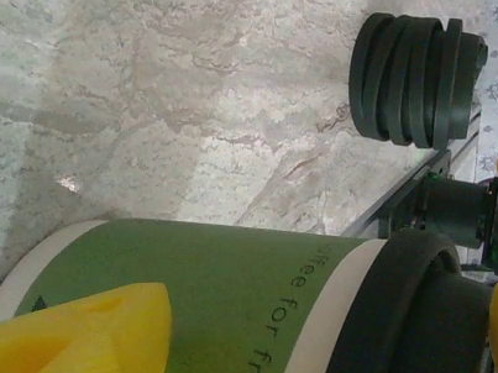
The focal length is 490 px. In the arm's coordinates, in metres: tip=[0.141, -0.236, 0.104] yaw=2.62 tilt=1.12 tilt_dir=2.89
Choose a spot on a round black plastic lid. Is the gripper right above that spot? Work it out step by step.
Round black plastic lid: pixel (403, 337)
Going straight down, the gripper lands at: (329, 310)
Offset right in the image ≈ 0.000 m
Offset up in the image ≈ -0.002 m
Image right, in the arm's axes = (cos(yaw), sin(yaw)) = (cos(2.62), sin(2.62)) = (-0.867, 0.498)
Image up, in the arm's axes = (-sin(yaw), cos(yaw)) = (-0.498, -0.867)
Move = offset right × image right + offset up × image up = 0.000 × (-0.867, 0.498) + (-0.002) × (-0.498, -0.867) = (0.001, 0.002) m
Goal = tip + move = (0.141, -0.236) + (0.001, 0.002) = (0.142, -0.234) m
Distance to move = √(0.001² + 0.002²) = 0.002 m
Lined up (within 0.02 m)? 0.002 < 0.02, so yes
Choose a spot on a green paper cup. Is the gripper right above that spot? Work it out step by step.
Green paper cup: pixel (219, 314)
Going straight down, the gripper lands at: (329, 310)
Offset right in the image ≈ -0.009 m
Offset up in the image ≈ -0.002 m
Image right, in the arm's axes = (cos(yaw), sin(yaw)) = (cos(2.62), sin(2.62)) = (-0.867, 0.498)
Image up, in the arm's axes = (-sin(yaw), cos(yaw)) = (-0.498, -0.867)
Move = offset right × image right + offset up × image up = -0.009 × (-0.867, 0.498) + (-0.002) × (-0.498, -0.867) = (0.009, -0.003) m
Goal = tip + move = (0.141, -0.236) + (0.009, -0.003) = (0.150, -0.239) m
Distance to move = √(0.009² + (-0.003)²) = 0.009 m
Lined up (within 0.02 m)? 0.009 < 0.02, so yes
